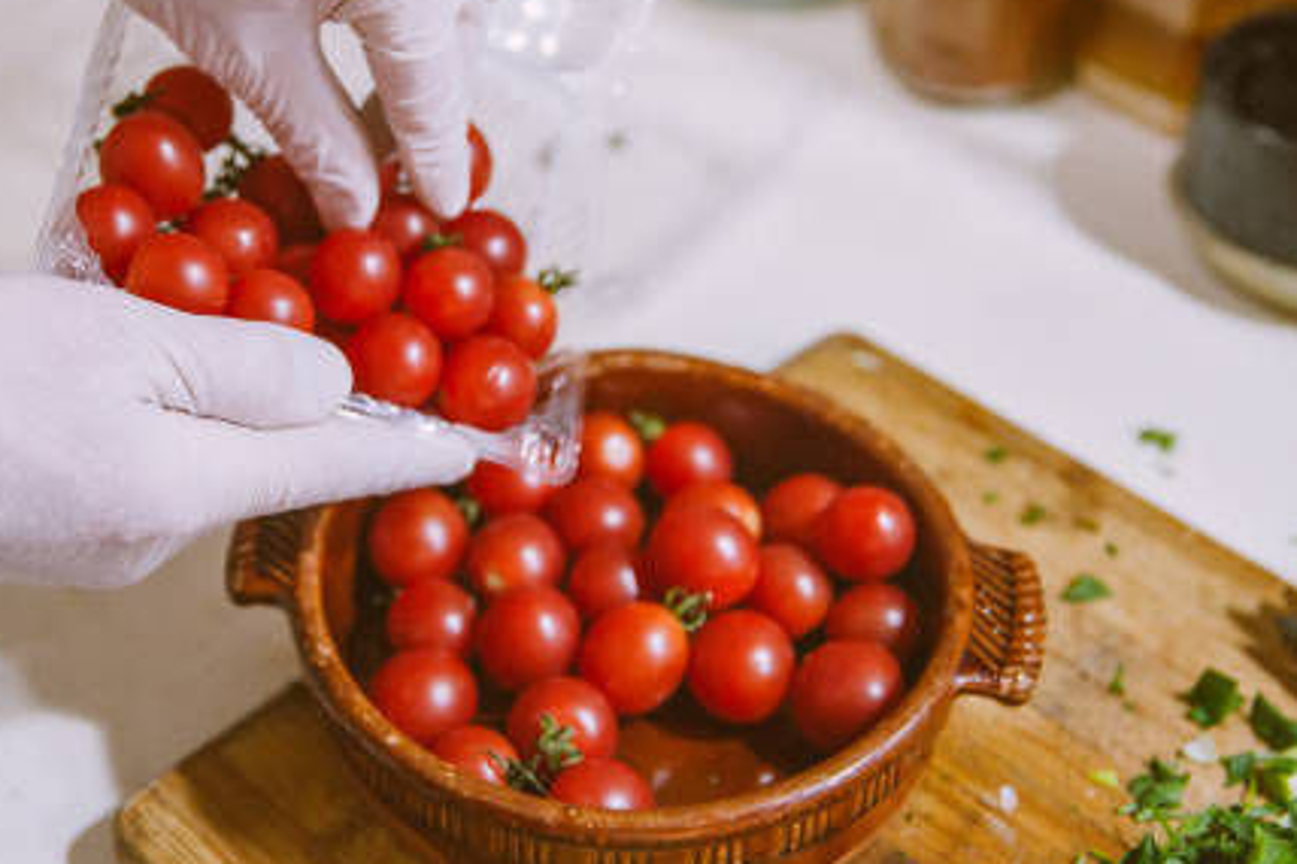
How far is the white latex glove at (50, 435) from me, looking through this camera?
Options: 61.9 centimeters | 31.8 centimeters
Answer:
61.9 centimeters
Say the depth of the pile of tomatoes in bowl at (634, 610).
Options: 68.5 centimeters | 44.0 centimeters
Answer:
68.5 centimeters
what depth is the point at (1143, 698) at
Options: 70.5 centimeters | 150.5 centimeters
Answer:
70.5 centimeters
